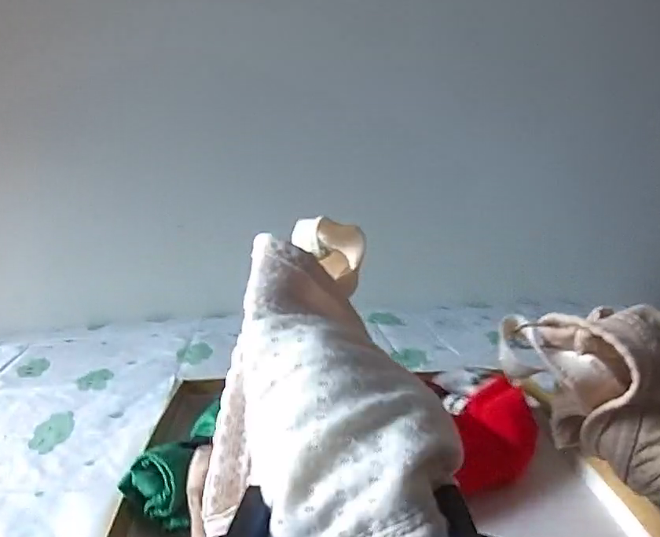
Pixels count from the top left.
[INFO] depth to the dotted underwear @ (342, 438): 0.100 meters
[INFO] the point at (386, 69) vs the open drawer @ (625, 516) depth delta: 0.455 meters
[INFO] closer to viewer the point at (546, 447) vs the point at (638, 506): the point at (638, 506)
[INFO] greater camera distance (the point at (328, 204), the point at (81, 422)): the point at (328, 204)
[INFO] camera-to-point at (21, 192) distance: 0.632 meters
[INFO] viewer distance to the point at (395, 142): 0.703 meters
